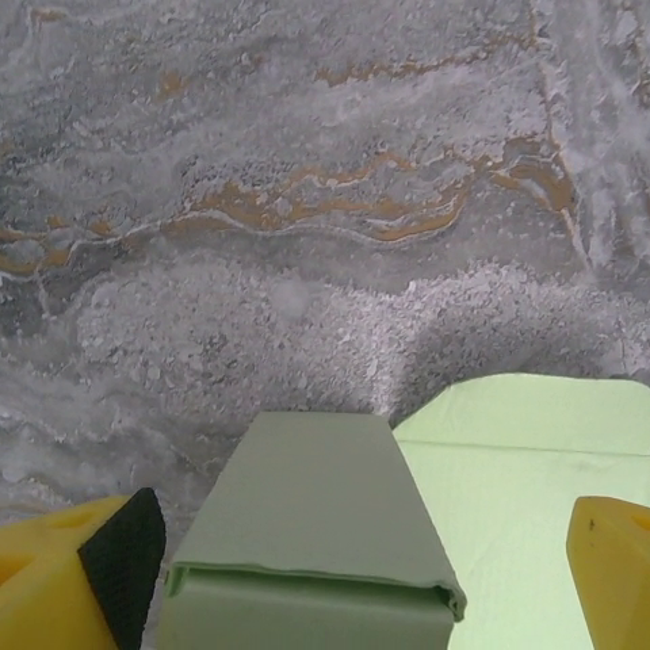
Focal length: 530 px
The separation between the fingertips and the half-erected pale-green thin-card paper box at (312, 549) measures 0.015m.
